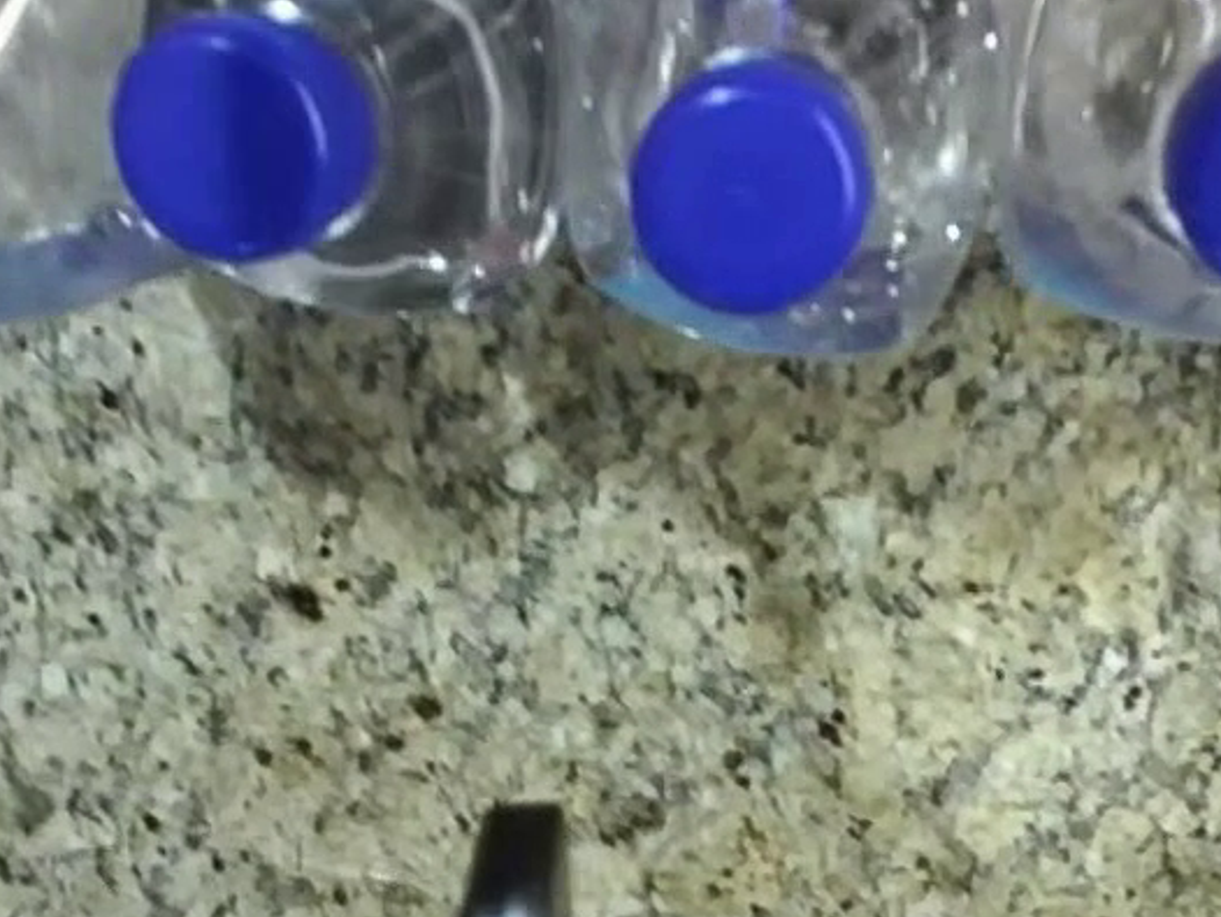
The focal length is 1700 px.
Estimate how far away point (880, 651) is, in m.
0.429
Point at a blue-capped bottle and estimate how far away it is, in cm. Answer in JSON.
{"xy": [335, 98], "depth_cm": 21.3}
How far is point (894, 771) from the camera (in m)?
0.443
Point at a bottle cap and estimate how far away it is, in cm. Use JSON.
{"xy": [242, 105], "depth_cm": 21.1}
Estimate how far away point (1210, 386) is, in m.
0.392
